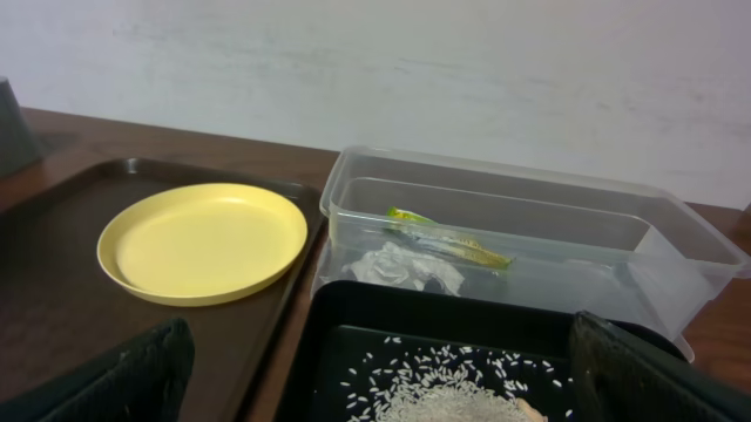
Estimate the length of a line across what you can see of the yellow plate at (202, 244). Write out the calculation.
True span ~ 18.1 cm
Edges: (97, 244), (303, 244)
Span in the image = 303 - 97 = 206 px
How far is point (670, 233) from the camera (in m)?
0.353
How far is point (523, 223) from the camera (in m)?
0.397
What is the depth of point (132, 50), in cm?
56.8
